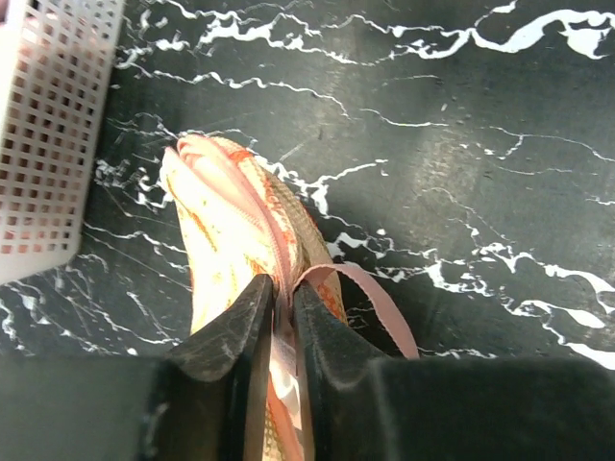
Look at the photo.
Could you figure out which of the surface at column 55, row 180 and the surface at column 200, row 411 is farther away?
the surface at column 55, row 180
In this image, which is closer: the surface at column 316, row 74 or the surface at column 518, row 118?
the surface at column 518, row 118
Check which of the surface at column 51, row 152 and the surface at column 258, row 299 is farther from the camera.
the surface at column 51, row 152
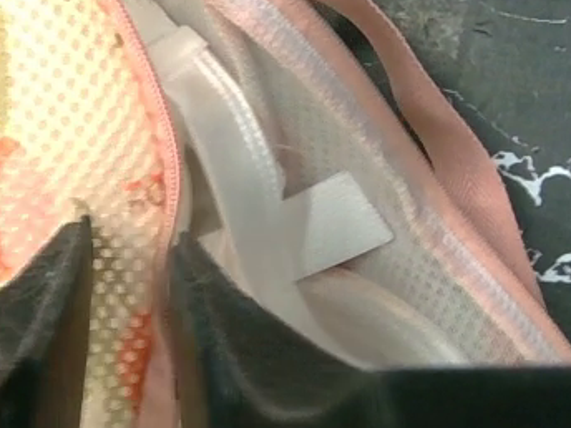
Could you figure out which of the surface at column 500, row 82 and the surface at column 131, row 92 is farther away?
the surface at column 500, row 82
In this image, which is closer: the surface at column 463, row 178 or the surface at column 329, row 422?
the surface at column 329, row 422
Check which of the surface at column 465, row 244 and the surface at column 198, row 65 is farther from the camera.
the surface at column 465, row 244
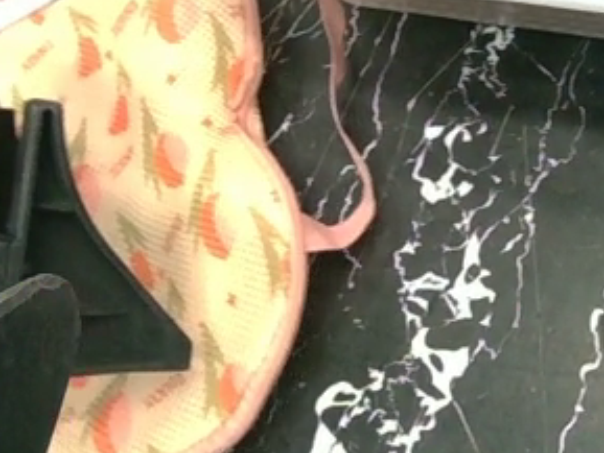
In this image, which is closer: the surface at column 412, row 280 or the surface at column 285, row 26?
the surface at column 412, row 280
